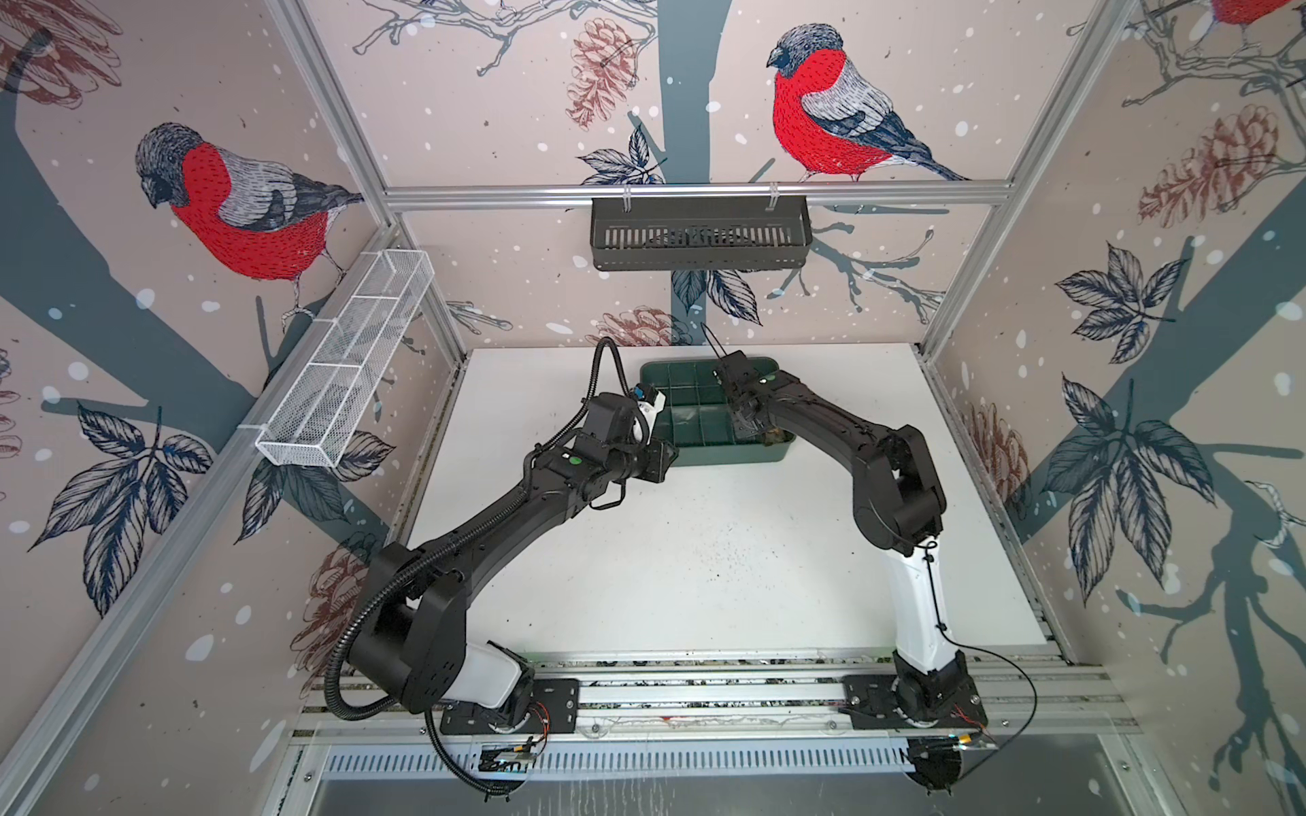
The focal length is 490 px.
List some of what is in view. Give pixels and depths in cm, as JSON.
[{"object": "white wire mesh shelf", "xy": [311, 424], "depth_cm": 70.6}, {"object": "black hanging wire basket", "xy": [635, 239], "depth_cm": 106.8}, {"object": "aluminium top crossbar", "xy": [755, 195], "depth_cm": 92.2}]
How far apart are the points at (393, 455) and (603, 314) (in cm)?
54.5
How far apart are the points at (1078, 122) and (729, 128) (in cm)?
57.7
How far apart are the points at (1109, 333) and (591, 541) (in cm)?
89.9
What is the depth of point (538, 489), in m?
0.561
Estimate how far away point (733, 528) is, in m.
0.934
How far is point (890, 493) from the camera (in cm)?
56.7
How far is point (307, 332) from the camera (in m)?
0.758
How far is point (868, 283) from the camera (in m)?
1.129
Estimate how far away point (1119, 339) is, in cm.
71.9
